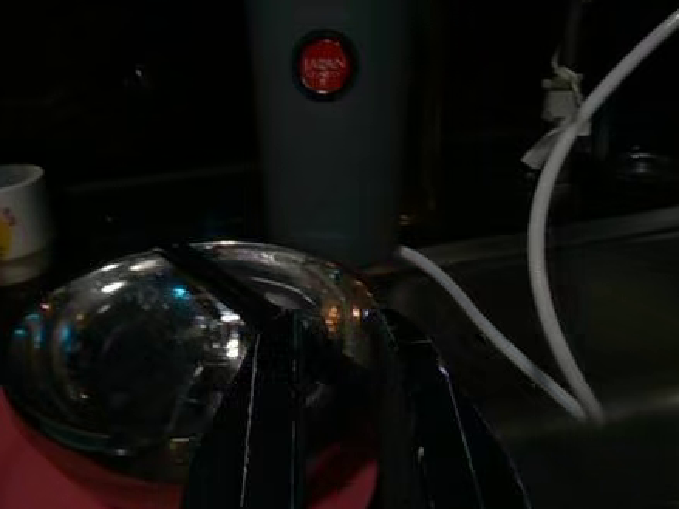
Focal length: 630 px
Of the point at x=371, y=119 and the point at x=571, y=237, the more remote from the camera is the point at x=571, y=237.
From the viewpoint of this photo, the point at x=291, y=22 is 0.419 m away.
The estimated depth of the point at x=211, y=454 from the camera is 0.074 m.
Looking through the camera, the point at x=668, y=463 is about 0.595 m away.
